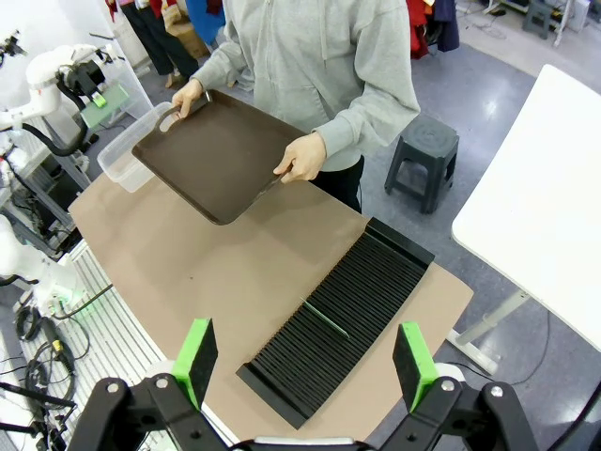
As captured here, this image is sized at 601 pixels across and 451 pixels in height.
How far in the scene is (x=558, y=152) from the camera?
85.9 centimetres

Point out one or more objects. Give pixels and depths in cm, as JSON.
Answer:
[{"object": "rack", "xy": [358, 290], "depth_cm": 73.5}]

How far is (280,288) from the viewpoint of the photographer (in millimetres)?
782

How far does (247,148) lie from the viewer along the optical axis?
76.8 cm

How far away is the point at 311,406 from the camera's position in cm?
62.5

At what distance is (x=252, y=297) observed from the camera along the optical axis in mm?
782

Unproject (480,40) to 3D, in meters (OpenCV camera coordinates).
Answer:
(1.831, -1.987, 2.649)

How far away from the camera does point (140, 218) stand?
0.951m

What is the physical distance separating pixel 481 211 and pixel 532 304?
1.050 m

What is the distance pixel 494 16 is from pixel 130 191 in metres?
4.291

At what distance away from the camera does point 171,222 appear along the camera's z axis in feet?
3.041

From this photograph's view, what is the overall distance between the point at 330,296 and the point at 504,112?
2306mm

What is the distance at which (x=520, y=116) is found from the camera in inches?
37.44

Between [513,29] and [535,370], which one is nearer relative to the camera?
[535,370]

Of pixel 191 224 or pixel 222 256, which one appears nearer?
pixel 222 256

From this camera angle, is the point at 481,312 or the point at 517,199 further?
the point at 481,312

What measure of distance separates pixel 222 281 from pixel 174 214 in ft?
0.909

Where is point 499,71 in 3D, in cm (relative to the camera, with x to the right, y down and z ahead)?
(177.7, -146.9, 236.9)
